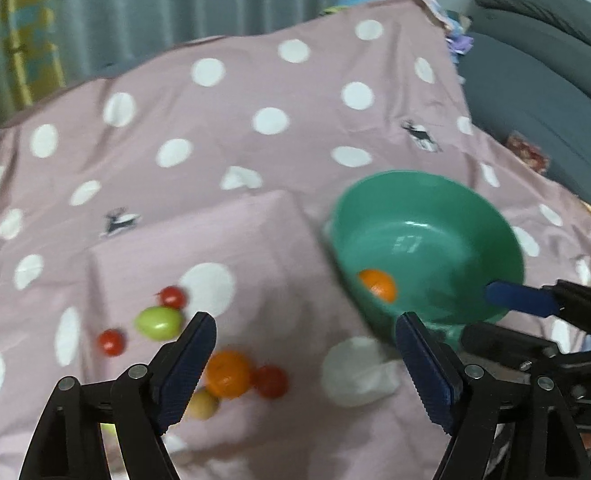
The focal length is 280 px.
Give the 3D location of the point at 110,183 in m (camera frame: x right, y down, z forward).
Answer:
(-0.353, -0.107, 0.432)

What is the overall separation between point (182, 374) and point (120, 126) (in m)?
0.55

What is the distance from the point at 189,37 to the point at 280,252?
2.959ft

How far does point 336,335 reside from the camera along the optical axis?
9.05 inches

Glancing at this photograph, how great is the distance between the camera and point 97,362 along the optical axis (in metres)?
0.21

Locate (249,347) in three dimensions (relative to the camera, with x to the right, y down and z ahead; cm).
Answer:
(-4.4, 10.2, 24.6)

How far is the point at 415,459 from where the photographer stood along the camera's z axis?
151 millimetres

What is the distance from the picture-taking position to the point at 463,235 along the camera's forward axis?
305 mm

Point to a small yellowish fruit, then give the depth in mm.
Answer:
(203, 405), 191 mm

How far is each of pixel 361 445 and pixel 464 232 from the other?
27.4 cm

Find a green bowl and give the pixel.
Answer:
(467, 221)

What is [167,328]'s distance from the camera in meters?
0.23

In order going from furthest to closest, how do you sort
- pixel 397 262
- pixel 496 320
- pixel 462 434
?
pixel 397 262 → pixel 496 320 → pixel 462 434

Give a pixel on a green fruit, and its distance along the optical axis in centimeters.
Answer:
(157,322), 23.3 centimeters

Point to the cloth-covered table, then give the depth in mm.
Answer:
(263,123), 517 mm

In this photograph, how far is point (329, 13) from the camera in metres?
0.57

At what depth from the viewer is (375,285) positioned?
24.7 centimetres

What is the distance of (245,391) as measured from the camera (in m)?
0.20

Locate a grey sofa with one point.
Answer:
(556, 69)

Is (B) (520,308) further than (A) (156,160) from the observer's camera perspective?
No

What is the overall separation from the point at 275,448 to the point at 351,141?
495mm

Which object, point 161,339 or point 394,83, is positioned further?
point 394,83
